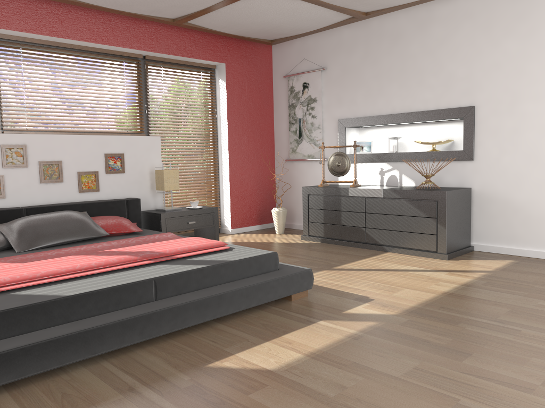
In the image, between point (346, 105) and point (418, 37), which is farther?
point (346, 105)

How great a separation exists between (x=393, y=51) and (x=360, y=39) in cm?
46

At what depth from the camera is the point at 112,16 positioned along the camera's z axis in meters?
4.73

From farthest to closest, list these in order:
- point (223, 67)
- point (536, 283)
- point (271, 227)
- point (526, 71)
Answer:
point (271, 227) > point (223, 67) > point (526, 71) > point (536, 283)

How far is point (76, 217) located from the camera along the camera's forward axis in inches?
149

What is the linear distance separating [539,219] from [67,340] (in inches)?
151

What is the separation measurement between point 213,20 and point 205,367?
380cm

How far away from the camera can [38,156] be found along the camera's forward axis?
4.22 metres

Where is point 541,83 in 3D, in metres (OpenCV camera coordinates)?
(2.28, -1.02, 4.00)

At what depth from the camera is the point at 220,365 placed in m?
2.13

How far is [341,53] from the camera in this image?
5.45m

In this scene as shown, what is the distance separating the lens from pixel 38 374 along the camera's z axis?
2.08m

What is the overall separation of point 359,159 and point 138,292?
3528 millimetres

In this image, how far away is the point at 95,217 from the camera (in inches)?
161

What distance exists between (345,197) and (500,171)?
146 cm

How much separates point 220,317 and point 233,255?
0.42m

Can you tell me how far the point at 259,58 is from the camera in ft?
20.1

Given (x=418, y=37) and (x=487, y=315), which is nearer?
(x=487, y=315)

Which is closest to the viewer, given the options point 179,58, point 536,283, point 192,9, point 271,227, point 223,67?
point 536,283

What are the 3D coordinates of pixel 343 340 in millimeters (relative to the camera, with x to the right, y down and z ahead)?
(358, 689, 2381)

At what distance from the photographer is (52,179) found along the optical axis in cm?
431

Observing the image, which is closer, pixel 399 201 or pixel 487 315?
pixel 487 315

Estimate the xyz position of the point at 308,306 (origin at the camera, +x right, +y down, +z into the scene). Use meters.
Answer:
(0.23, 0.64, 2.93)
